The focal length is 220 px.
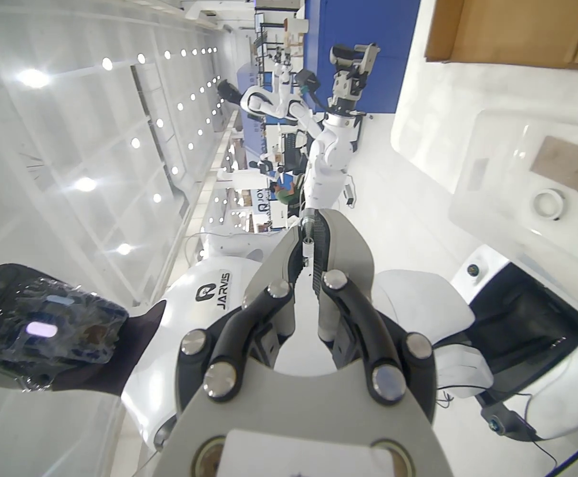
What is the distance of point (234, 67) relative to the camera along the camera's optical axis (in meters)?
5.694

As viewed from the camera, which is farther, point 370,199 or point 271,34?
point 271,34

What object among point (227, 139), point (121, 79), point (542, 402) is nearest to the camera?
point (542, 402)

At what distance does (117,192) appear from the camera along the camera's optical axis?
3.587 metres

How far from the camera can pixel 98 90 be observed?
10.728 ft

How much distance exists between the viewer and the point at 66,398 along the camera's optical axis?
2.469 m

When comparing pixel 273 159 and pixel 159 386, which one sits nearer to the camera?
pixel 159 386

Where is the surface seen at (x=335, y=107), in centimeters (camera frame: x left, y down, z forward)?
(-12.7, -34.9, 52.3)

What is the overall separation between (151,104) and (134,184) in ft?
5.633

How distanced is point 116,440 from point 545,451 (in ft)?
13.015

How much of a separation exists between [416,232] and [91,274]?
3964mm

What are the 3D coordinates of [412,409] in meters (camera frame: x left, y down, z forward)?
(-0.031, 0.042, 0.054)

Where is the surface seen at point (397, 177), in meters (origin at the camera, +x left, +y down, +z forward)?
(-0.907, -0.511, 1.639)

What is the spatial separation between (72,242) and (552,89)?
4103mm

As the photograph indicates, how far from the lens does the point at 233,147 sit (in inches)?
239.24

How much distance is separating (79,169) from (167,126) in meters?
2.175

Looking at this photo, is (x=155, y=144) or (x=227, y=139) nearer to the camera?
(x=155, y=144)

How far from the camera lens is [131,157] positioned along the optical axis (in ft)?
12.615

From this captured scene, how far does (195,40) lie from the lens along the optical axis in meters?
5.468

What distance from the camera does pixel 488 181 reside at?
0.368 meters

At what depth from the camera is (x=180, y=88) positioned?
5.025 meters

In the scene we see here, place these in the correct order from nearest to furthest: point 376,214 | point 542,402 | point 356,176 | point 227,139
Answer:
point 542,402
point 376,214
point 356,176
point 227,139

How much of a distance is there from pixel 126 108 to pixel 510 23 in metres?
4.968
